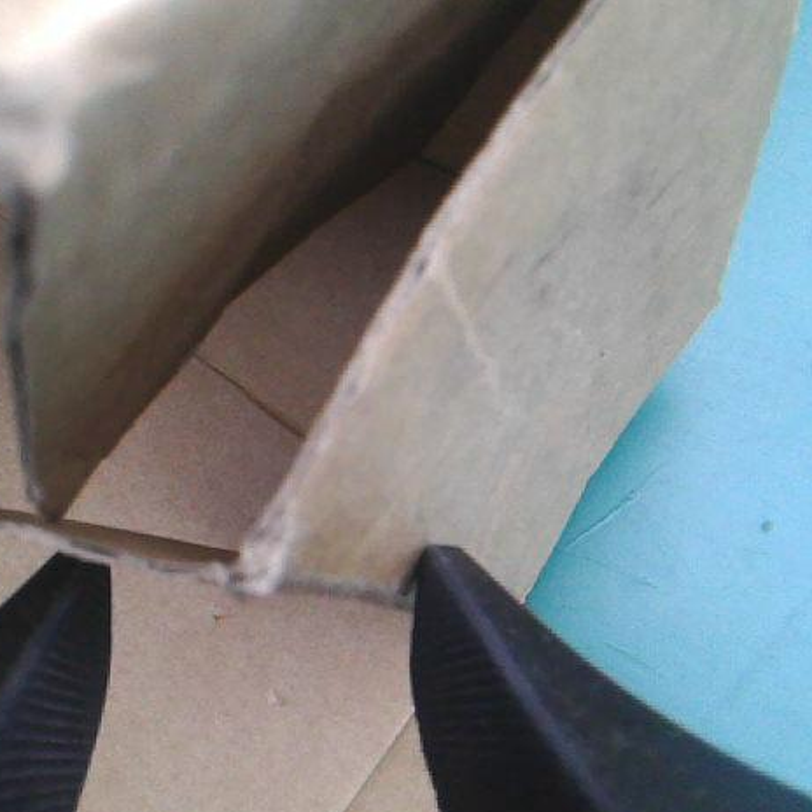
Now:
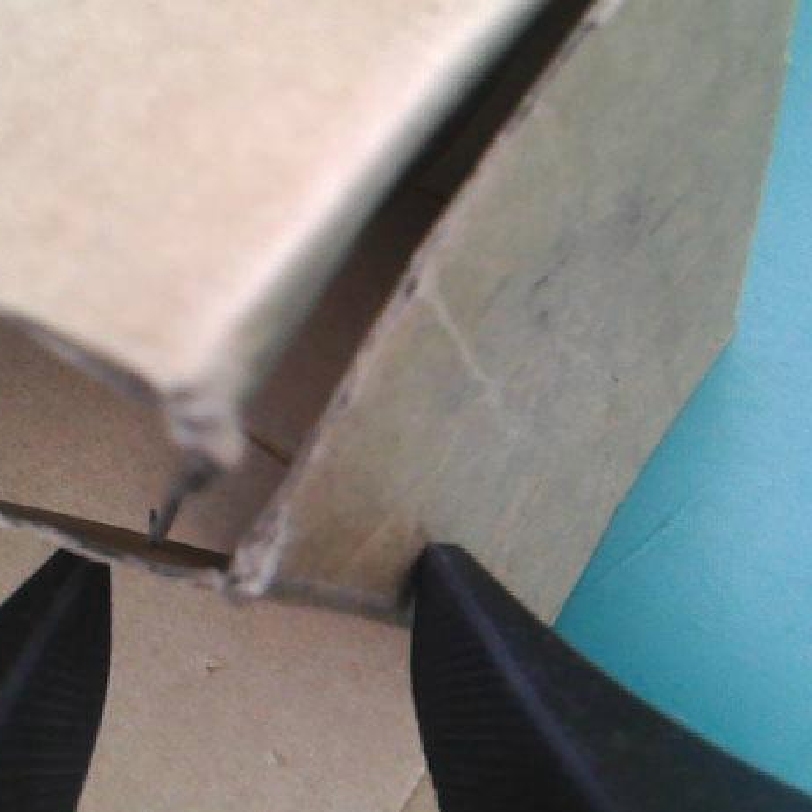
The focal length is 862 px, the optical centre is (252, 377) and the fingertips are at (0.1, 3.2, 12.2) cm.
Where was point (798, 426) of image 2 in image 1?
[741, 419]
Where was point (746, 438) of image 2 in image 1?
[698, 428]
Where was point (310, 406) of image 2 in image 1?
[316, 388]
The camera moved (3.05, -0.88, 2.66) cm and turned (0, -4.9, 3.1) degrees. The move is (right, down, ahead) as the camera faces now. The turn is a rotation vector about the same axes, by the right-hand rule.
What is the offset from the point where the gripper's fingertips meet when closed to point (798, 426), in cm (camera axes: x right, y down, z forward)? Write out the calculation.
Match in image 1: (741, 419)
Lens distortion: small
Corrected for the turn = (741, 419) rotated by (0, 4.9, -3.1) degrees = (845, 391)
Disparity in x = 845 - 798 = 47 px
Pixels from centre = 845 - 252 = 593 px
Depth = (focal length * move right - pixels from centre * move ahead) / disparity = (862 * 3.05 - 593 * 2.66) / 47 = (2629.1 - 1577.38) / 47 = 1051.72 / 47 = 22.4 cm
Right of the camera = (x - centre x) * depth / focal length = (798 - 252) * 22.4 / 862 = 14.2 cm
Down from the camera = (y - centre y) * depth / focal length = (426 - 377) * 22.4 / 862 = 1.3 cm
Offset = (right, down, depth) - fingertips = (14.2, 1.3, 22.4) - (0.1, 3.2, 12.2) = (14.1, -1.9, 10.2) cm
Would closing now pinch that exact spot? no
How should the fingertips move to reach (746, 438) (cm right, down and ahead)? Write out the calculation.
Match in image 1: (698, 428)
Lens distortion: small
Corrected for the turn = (698, 428) rotated by (0, 4.9, -3.1) degrees = (798, 403)
Disparity in x = 798 - 746 = 52 px
Pixels from centre = 798 - 252 = 546 px
Depth = (focal length * move right - pixels from centre * move ahead) / disparity = (862 * 3.05 - 546 * 2.66) / 52 = (2629.1 - 1452.36) / 52 = 1176.74 / 52 = 22.6 cm
Right of the camera = (x - centre x) * depth / focal length = (746 - 252) * 22.6 / 862 = 13.0 cm
Down from the camera = (y - centre y) * depth / focal length = (438 - 377) * 22.6 / 862 = 1.6 cm
Offset = (right, down, depth) - fingertips = (13.0, 1.6, 22.6) - (0.1, 3.2, 12.2) = (12.9, -1.6, 10.4) cm
Would closing now pinch that exact spot? no
